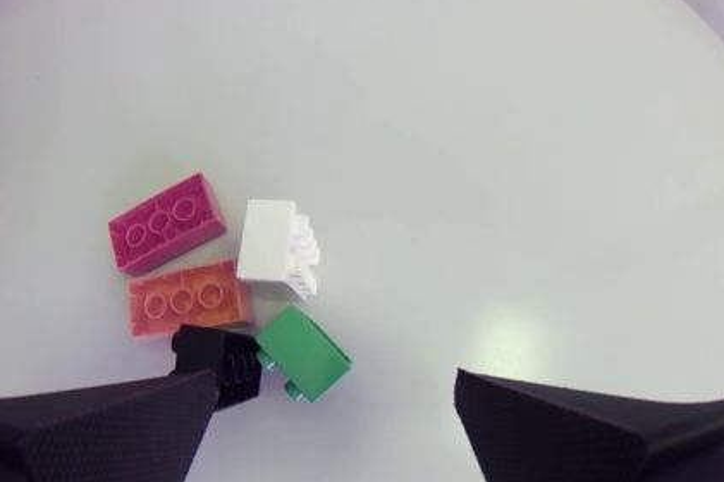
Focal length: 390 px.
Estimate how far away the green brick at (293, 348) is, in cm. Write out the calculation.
True size ~ 3.1 cm
Edges: (270, 323), (329, 388)
Apparent size = sqrt((329 - 270)**2 + (388 - 323)**2) = 88 px
Depth = focal length * true size / apparent size = 390 * 3.1 / 88 = 13.7 cm
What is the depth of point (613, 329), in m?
0.189
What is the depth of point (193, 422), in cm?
9.6
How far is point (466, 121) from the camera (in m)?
0.218
